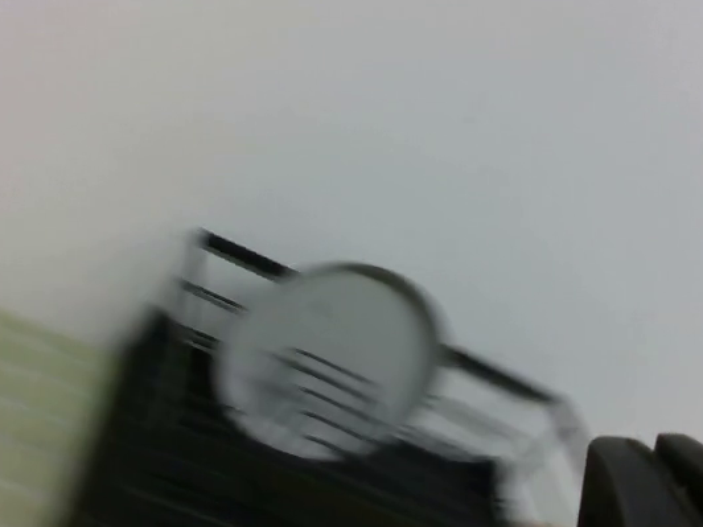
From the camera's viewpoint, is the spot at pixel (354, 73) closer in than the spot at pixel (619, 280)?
yes
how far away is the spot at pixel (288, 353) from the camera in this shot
approximately 26.8 inches
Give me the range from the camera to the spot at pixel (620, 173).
approximately 28.1 inches
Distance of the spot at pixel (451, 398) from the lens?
approximately 31.9 inches
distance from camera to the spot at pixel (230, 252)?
approximately 27.5 inches
